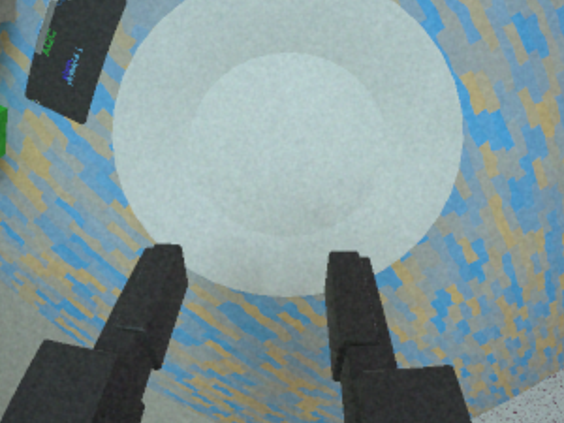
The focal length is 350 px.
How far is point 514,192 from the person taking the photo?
0.226m

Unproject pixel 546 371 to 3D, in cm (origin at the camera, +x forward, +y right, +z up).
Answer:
(37.8, 38.7, -23.5)

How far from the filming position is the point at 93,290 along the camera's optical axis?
278 mm

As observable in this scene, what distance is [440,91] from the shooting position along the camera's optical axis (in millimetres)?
176

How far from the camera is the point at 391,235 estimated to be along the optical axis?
230mm

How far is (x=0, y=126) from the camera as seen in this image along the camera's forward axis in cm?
19.0

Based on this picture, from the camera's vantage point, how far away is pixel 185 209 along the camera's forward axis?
22.3cm

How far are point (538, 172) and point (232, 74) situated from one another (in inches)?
9.00

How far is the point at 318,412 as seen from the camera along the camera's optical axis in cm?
38.7

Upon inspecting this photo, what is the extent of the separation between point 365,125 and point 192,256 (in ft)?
0.468

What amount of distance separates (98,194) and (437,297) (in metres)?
0.285

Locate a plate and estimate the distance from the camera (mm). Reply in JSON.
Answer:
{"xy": [286, 130], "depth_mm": 202}

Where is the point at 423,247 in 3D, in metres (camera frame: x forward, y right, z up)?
(0.252, 0.107, -0.027)

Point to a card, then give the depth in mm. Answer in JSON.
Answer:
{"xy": [72, 47], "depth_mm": 173}

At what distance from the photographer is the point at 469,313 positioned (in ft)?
0.964
